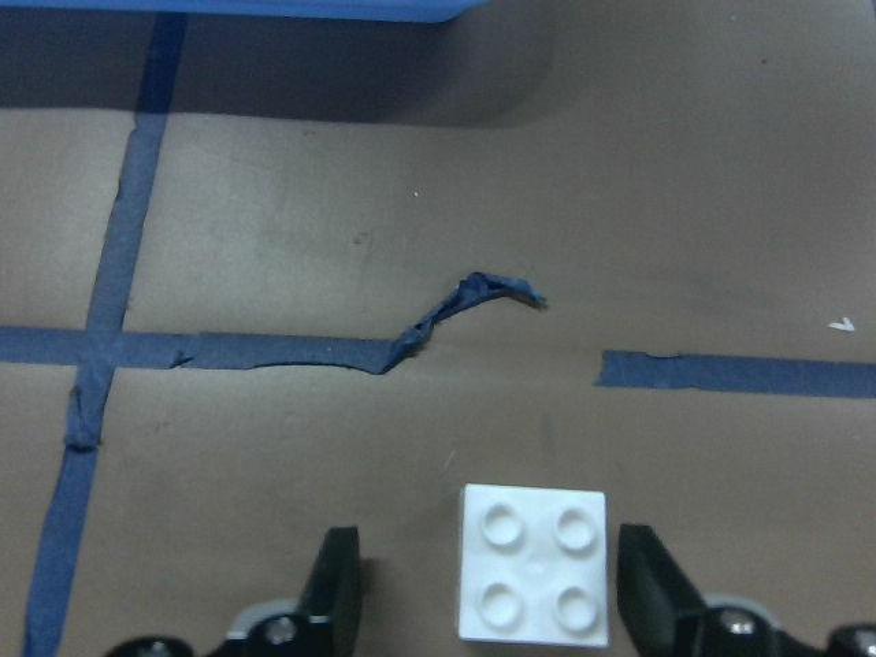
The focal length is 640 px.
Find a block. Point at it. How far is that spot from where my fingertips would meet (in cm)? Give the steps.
Where the fingertips would meet: pixel (487, 557), depth ≈ 16.0 cm
Block: pixel (534, 541), depth ≈ 14.2 cm
Ahead = object depth - fingertip depth = 14.2 - 16.0 = -1.8 cm
Right of the fingertips ≈ 0.9 cm
Down from the fingertips ≈ -1.0 cm
Total distance = sqrt(ahead^2 + right^2 + down^2) = sqrt((-1.8)^2 + 0.9^2 + (-1.0)^2) = 2.2 cm
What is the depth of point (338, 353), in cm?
17.3
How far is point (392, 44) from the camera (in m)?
0.20
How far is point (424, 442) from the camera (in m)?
0.17
